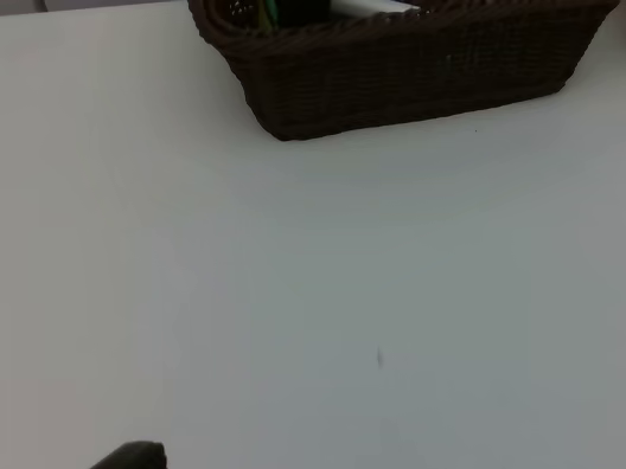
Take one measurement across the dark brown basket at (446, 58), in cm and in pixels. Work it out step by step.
Real span ≈ 24.7 cm
Edges: (231, 69), (573, 69)
Span in pixels = 573 − 231 = 342 px
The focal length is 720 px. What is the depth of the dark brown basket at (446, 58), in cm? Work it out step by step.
Distance from the camera = focal length × real span ÷ span in pixels = 720 × 24.7 ÷ 342 = 52.0 cm
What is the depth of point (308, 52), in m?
0.45
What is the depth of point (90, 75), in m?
0.57
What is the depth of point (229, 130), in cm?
53.7
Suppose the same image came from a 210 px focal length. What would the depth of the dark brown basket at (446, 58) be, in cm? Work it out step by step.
Distance from the camera = focal length × real span ÷ span in pixels = 210 × 24.7 ÷ 342 = 15.2 cm
